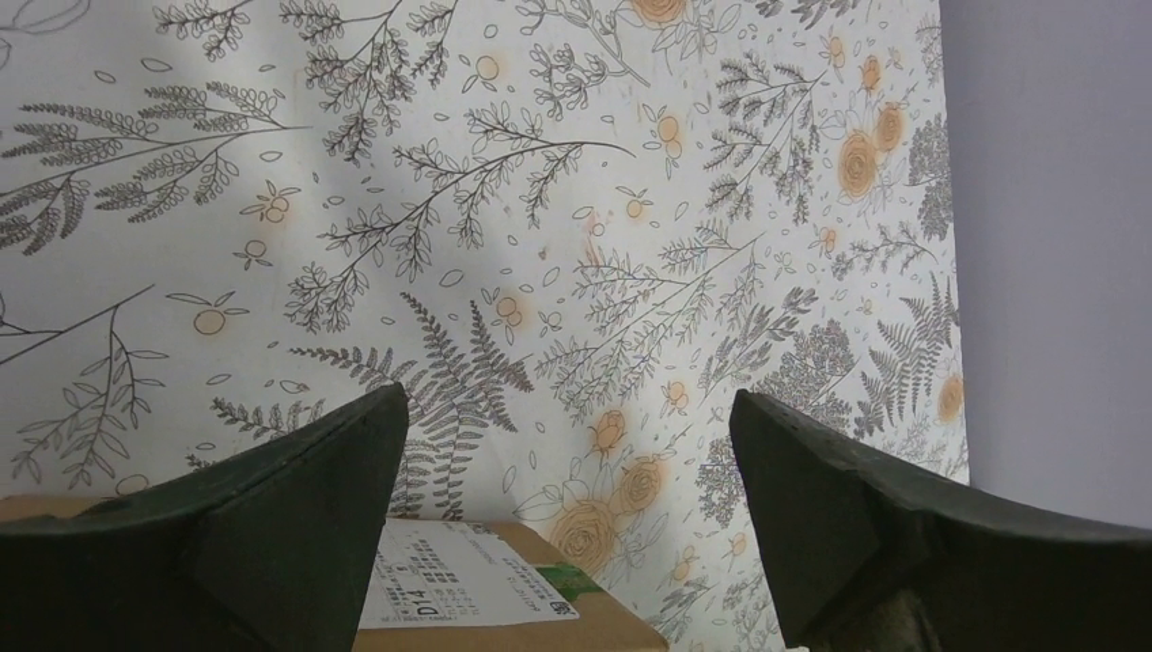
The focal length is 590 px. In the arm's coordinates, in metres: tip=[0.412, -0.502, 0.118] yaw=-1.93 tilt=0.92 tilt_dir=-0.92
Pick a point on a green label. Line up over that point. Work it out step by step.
Green label: at (565, 576)
Where the gripper would land: (430, 352)
Gap right in the image ≈ 0.028 m
Gap up in the image ≈ -0.078 m
Image right, in the arm's axes = (cos(yaw), sin(yaw)) = (cos(-1.93), sin(-1.93)) = (-0.352, -0.936)
Image up, in the arm's axes = (-sin(yaw), cos(yaw)) = (0.936, -0.352)
Move = gap right * image right + gap up * image up = 0.028 * (-0.352, -0.936) + (-0.078) * (0.936, -0.352) = (-0.083, 0.001) m
Goal = tip + move = (0.412, -0.502) + (-0.083, 0.001) = (0.329, -0.501) m
Distance to move = sqrt((-0.083)^2 + 0.001^2) = 0.083 m
Lined up before moving (within 0.02 m)? 0.083 >= 0.02, so no
